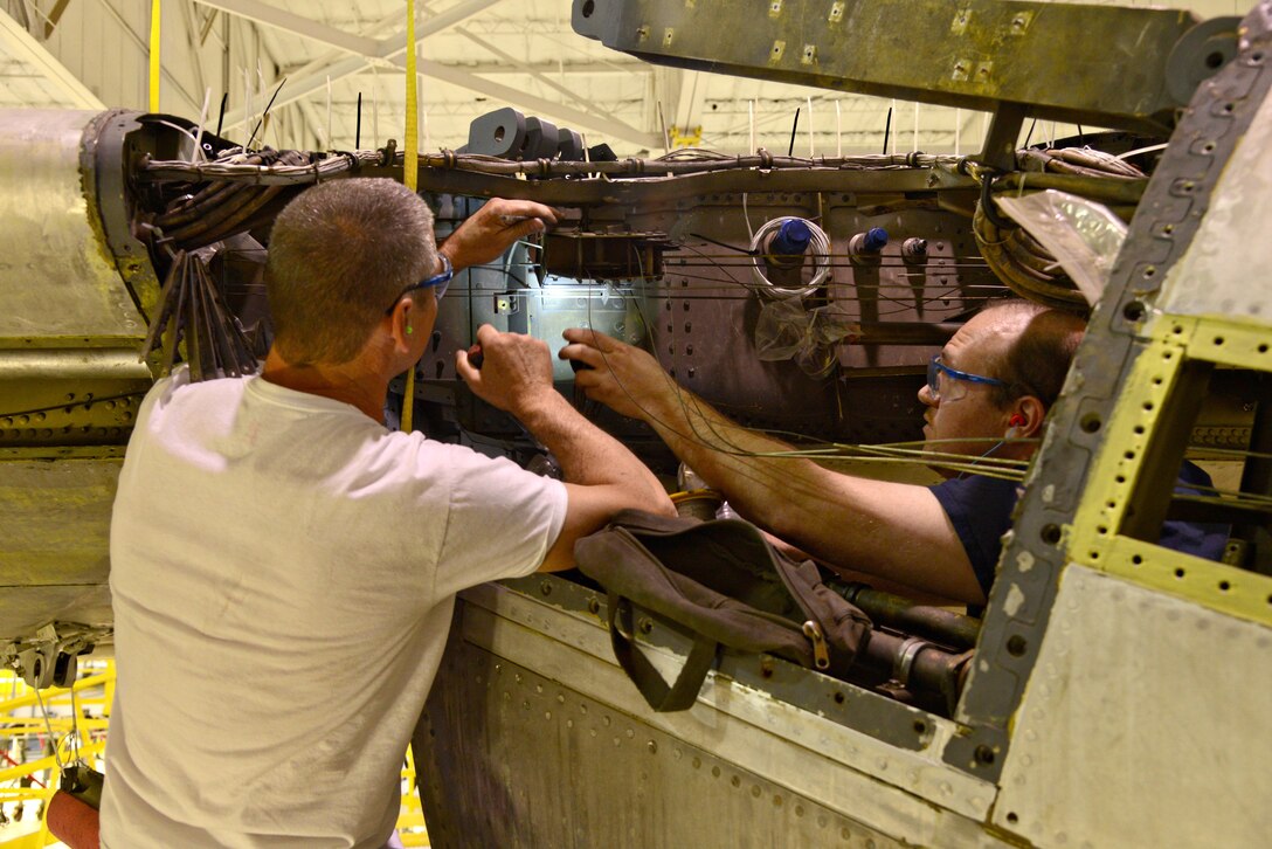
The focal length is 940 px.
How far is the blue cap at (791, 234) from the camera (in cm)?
316.8
